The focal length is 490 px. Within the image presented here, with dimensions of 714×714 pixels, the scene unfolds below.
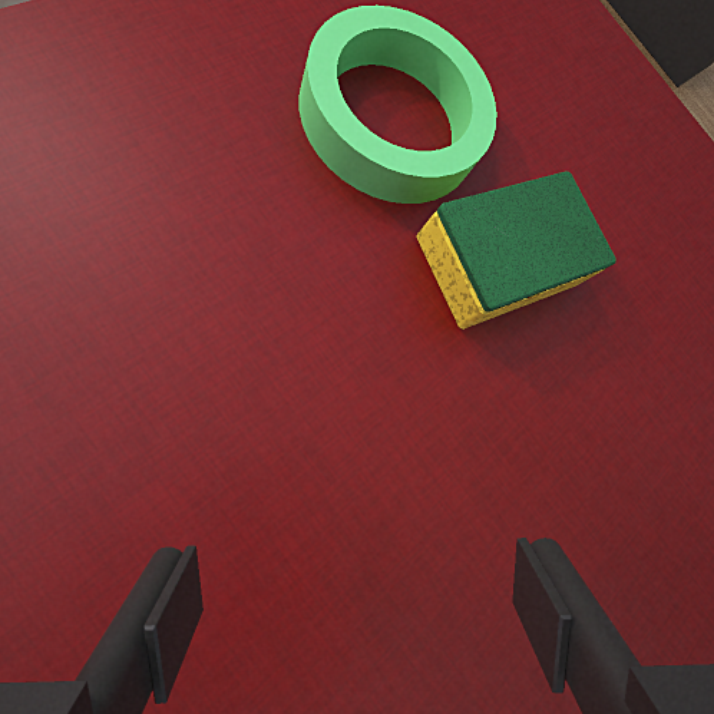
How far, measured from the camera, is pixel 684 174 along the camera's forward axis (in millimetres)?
344

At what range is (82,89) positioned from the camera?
0.761 feet

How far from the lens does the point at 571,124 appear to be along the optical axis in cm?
32.4

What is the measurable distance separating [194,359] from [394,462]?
3.97 inches

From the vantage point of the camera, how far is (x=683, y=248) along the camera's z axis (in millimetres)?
323

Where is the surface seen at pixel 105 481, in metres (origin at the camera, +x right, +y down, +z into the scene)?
(-0.098, 0.048, 0.191)

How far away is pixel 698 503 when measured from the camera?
270 millimetres

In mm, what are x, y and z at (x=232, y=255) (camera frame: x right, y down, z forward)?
(-58, -47, 231)

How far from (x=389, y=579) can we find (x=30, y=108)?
262 mm

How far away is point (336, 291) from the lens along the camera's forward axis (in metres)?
0.24

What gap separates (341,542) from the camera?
21.0cm

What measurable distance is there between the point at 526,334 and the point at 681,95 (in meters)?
1.77

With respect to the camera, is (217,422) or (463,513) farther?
(463,513)

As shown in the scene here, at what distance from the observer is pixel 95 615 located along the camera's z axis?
178 millimetres

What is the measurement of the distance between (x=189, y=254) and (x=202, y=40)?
122mm
